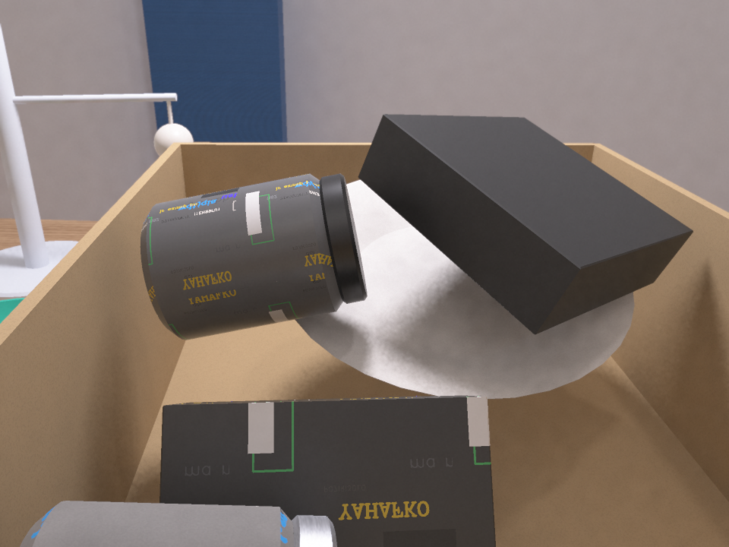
Check: the jar at (x=252, y=256) nearer than 79 cm to camera? Reply YES or NO.
YES
Which is closest to the camera between the box at (x=521, y=213) and the surface at (x=672, y=429)?
box at (x=521, y=213)
How far into the scene is the surface at (x=436, y=539), counting from the camera, in centimeters? Just the number.
29.2
what depth is the surface at (x=318, y=491) at
Use centimeters. Just the number.
29.2
Tell me how far it is between the box at (x=521, y=213) and the jar at (x=252, y=256). Use centimeters. Just the number.
14.7
